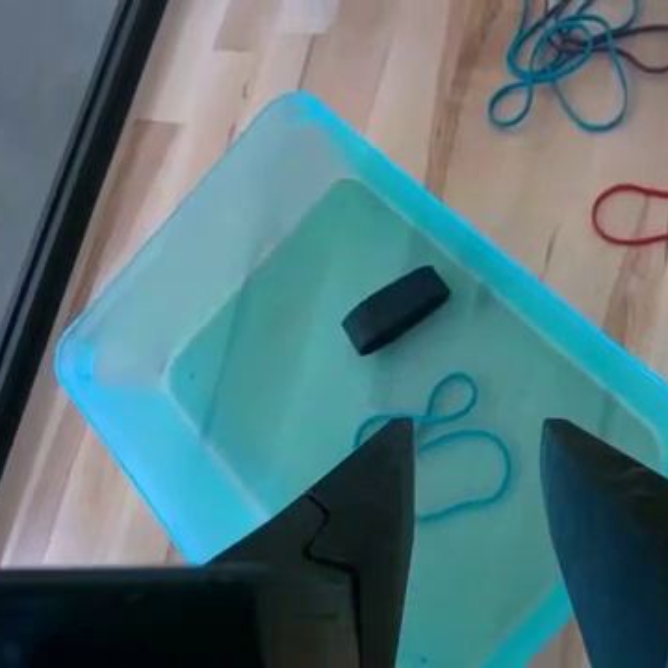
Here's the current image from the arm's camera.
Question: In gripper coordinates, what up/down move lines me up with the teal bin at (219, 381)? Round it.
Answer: down 8 centimetres

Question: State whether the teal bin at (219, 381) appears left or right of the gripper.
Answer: left

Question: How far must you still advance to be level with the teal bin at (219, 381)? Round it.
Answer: 22 centimetres

